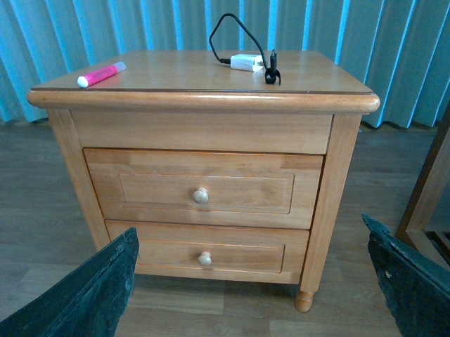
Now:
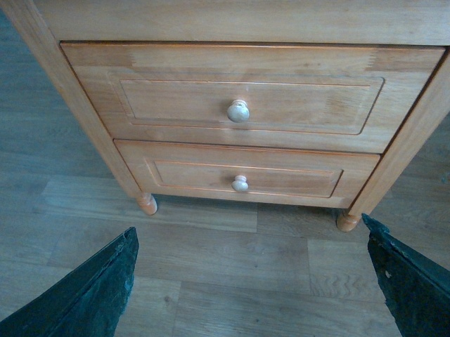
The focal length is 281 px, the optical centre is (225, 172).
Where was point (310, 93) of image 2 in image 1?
[248, 183]
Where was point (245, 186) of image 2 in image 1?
[209, 261]
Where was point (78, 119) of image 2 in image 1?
[80, 202]
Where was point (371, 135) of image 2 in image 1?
[297, 214]
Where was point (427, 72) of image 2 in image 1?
[318, 169]
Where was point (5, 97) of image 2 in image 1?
[5, 196]
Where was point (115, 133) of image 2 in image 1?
[107, 214]
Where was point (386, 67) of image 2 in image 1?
[292, 166]
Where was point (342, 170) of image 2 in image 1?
[284, 245]
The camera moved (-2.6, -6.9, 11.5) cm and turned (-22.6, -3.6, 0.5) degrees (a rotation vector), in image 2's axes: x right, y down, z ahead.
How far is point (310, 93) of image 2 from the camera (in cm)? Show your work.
In image 1: (248, 183)
Lens distortion: small
Without the rotation = (248, 183) rotated by (22.6, 3.6, -0.5) degrees = (268, 67)
Shift in x = 268 - 310 = -42 px
Pixels from centre = 268 - 225 = 43 px
Depth = (focal length · move right - pixels from centre · move ahead) / shift = (281 · (-2.6) - 43 · 11.5) / (-42) = (-730.6 - 494.5) / (-42) = -1225.1 / (-42) = 29.2 cm
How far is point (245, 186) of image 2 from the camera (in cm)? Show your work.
In image 1: (209, 261)
Lens distortion: small
Without the rotation = (209, 261) rotated by (22.6, 3.6, -0.5) degrees = (227, 147)
Shift in y = 147 - 186 = -39 px
Pixels from centre = 147 - 172 = -25 px
Depth = (focal length · move down - pixels from centre · move ahead) / shift = (281 · (-6.9) - (-25) · 11.5) / (-39) = (-1938.9 - (-287.5)) / (-39) = -1651.4 / (-39) = 42.3 cm
